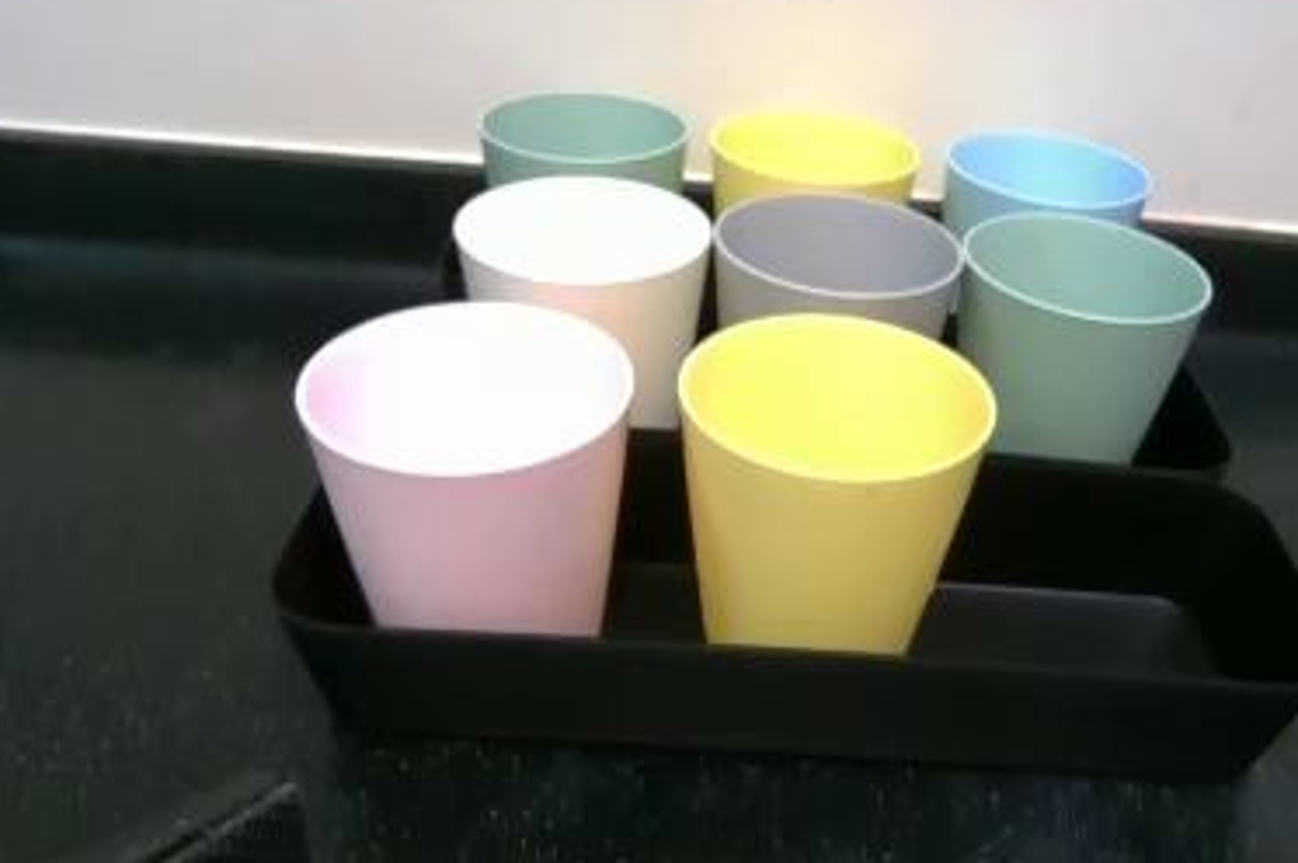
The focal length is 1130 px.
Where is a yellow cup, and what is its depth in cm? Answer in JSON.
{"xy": [836, 412], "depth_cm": 30.6}
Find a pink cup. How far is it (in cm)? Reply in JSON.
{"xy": [457, 401], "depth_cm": 29.5}
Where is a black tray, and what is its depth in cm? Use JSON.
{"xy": [1139, 600], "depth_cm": 35.5}
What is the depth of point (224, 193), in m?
0.477
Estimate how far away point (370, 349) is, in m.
0.277
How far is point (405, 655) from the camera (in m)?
0.263
